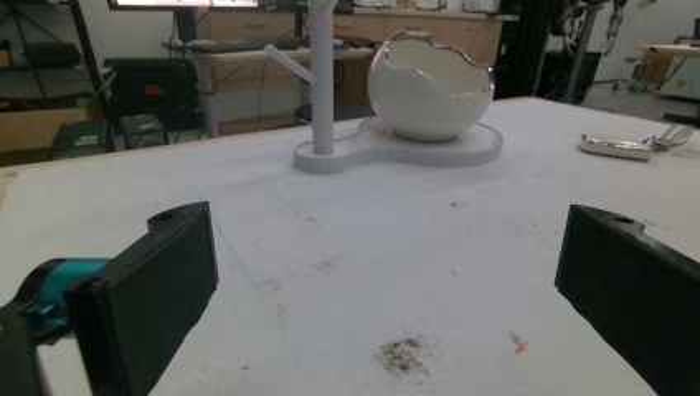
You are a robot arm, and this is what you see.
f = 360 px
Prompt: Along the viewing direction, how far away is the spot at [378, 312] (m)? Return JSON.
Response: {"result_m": 0.18}

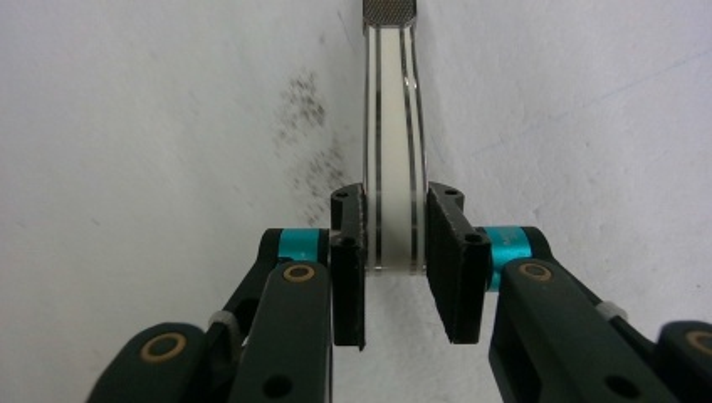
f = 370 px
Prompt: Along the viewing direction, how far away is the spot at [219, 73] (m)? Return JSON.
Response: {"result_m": 0.13}

